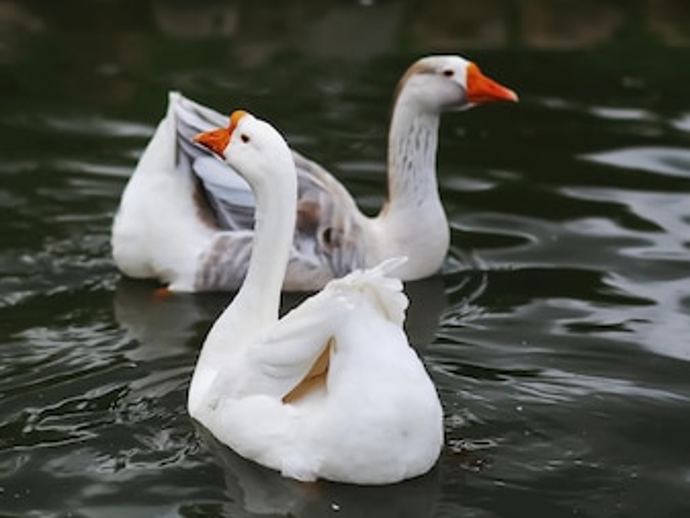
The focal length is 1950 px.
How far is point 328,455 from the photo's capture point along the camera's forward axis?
18.9ft

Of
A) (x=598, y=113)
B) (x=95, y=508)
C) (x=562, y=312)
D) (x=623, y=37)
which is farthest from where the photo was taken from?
(x=623, y=37)

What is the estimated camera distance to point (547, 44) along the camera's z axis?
12.0 meters

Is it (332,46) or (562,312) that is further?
(332,46)

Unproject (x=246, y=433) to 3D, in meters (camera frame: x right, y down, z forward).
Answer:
(-0.30, 0.53, 5.93)

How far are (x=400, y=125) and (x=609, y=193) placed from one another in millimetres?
1398

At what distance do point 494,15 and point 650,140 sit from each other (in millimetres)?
3231

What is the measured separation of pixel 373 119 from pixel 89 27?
2.87 metres

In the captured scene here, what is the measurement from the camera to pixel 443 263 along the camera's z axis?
318 inches

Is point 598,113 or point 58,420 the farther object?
point 598,113

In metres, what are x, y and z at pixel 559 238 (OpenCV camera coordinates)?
(0.91, -0.09, 8.34)

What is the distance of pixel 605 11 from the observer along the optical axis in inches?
516

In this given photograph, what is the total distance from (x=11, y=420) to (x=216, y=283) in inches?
64.9

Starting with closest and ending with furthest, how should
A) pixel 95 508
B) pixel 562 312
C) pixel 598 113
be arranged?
pixel 95 508
pixel 562 312
pixel 598 113

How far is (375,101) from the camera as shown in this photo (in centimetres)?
1050

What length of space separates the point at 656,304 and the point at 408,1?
6.20 meters

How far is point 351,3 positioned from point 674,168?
4.36m

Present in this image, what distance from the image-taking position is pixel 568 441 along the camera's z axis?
6.16m

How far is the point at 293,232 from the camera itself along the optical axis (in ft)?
23.0

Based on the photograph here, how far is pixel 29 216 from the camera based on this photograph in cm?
839

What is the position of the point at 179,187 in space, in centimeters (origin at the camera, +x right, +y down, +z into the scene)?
(-66, -28, 772)

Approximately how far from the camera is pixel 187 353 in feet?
23.1

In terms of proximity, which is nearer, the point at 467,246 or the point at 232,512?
the point at 232,512
